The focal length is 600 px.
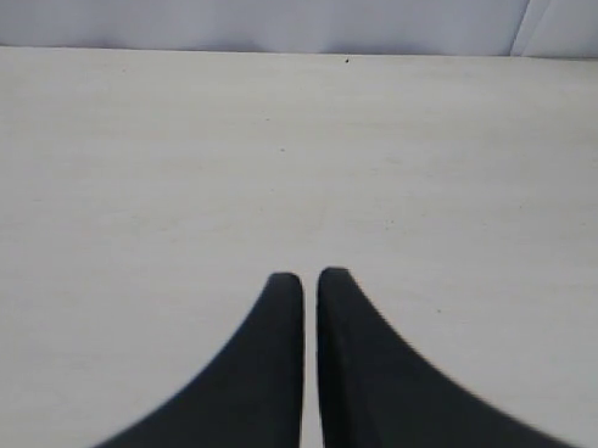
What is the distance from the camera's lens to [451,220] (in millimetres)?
469

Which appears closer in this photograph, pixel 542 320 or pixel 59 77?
pixel 542 320

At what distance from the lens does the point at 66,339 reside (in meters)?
0.354

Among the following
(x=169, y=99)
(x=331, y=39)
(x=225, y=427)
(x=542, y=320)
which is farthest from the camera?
(x=331, y=39)

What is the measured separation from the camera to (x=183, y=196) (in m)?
0.470

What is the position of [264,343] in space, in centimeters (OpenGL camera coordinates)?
(-0.5, -1.8, -9.2)

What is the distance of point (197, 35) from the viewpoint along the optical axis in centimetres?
68.8

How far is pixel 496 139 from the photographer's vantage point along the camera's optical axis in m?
0.575

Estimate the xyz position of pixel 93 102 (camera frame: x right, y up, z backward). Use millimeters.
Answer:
(-201, 118, -576)

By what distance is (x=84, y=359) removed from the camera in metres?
0.344

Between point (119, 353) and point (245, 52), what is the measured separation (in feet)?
1.473

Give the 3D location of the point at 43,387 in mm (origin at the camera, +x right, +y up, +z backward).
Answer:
(-137, -87, -328)

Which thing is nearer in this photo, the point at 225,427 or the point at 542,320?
the point at 225,427

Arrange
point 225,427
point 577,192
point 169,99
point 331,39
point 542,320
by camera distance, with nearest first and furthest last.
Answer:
point 225,427 < point 542,320 < point 577,192 < point 169,99 < point 331,39

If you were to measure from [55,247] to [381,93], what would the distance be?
0.376 metres

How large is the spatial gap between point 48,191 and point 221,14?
0.322m

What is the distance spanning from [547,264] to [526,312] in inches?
2.19

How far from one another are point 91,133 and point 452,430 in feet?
1.698

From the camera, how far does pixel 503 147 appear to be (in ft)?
1.849

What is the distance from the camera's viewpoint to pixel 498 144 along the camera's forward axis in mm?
569

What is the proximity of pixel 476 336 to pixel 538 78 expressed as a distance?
1.411 ft

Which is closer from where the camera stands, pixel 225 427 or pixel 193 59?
pixel 225 427

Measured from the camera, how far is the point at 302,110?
23.40 inches
